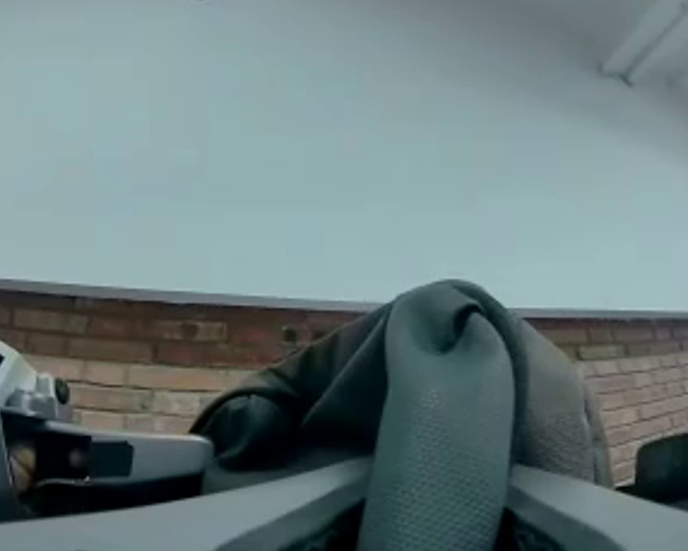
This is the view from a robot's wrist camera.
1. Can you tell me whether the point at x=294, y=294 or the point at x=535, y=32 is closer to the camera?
the point at x=294, y=294
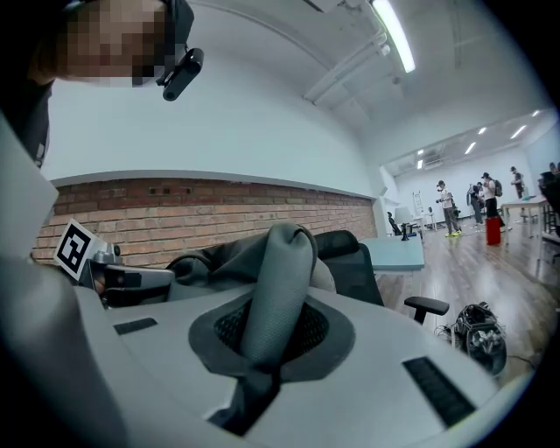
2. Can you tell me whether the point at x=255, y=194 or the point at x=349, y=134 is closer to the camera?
the point at x=255, y=194
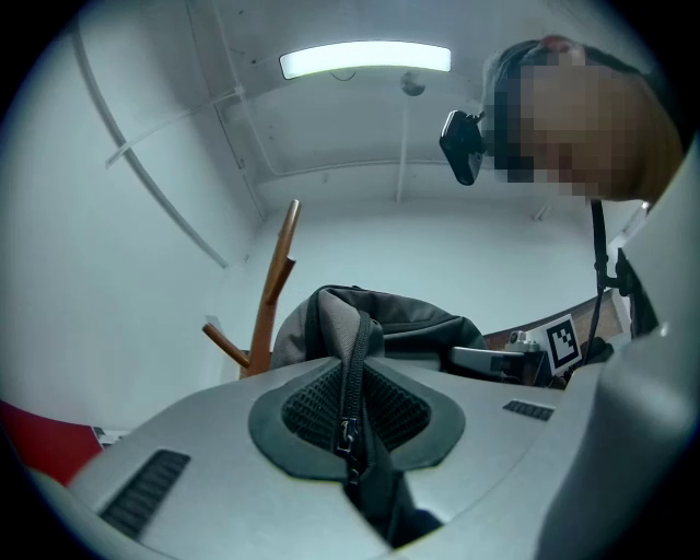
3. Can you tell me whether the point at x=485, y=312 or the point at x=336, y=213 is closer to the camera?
the point at x=485, y=312
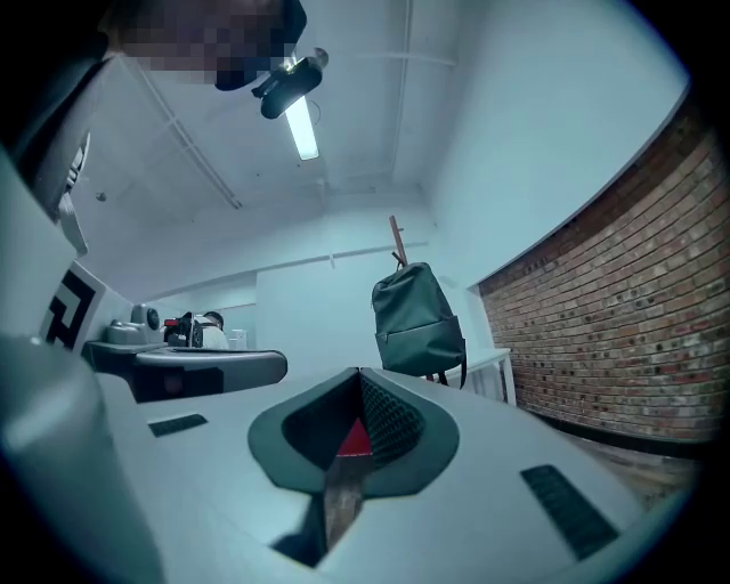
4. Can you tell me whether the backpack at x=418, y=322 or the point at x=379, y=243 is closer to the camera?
the backpack at x=418, y=322
